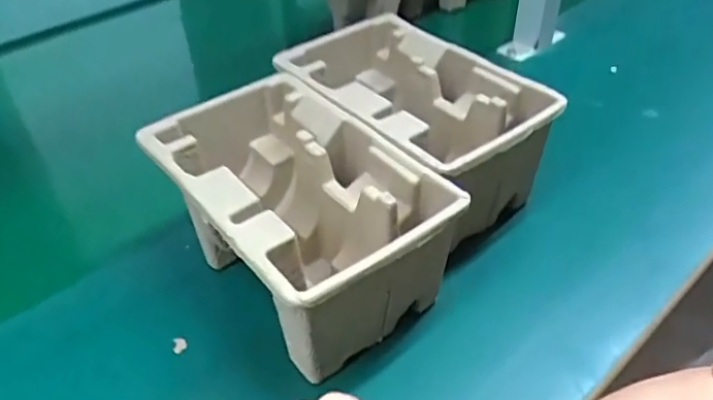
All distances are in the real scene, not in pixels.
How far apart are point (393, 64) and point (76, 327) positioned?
355 mm

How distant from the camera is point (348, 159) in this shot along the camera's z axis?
48.0 cm

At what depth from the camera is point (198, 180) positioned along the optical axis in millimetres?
410

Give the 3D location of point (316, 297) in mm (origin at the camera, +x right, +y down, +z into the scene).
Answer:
(-23, 55, 338)

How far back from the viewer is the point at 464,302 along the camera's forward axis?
19.95 inches

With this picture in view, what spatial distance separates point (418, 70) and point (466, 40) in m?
0.418

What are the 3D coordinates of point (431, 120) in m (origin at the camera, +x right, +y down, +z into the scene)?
(0.070, -0.074, 0.559)

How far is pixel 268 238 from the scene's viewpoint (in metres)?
0.370

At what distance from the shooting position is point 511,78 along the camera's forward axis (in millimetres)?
505

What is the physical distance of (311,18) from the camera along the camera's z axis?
46.63 inches

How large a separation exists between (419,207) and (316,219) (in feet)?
0.286

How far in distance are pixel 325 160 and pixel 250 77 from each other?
0.794 meters

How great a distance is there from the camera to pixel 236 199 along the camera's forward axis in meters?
0.400

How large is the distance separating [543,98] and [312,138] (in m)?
0.197

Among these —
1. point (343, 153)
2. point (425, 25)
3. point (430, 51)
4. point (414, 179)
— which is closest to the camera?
point (414, 179)

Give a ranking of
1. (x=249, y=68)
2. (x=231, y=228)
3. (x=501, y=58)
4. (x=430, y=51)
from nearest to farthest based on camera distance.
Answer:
(x=231, y=228) < (x=430, y=51) < (x=501, y=58) < (x=249, y=68)

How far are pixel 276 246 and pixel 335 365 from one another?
10.3 centimetres

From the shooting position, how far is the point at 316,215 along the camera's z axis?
18.39 inches

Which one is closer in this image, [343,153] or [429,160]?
[429,160]

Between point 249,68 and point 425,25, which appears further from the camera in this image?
point 249,68

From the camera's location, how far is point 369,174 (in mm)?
459

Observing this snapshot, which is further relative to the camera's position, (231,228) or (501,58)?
(501,58)

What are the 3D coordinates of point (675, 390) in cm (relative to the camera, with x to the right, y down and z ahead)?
(17.5, 10.4, 32.9)
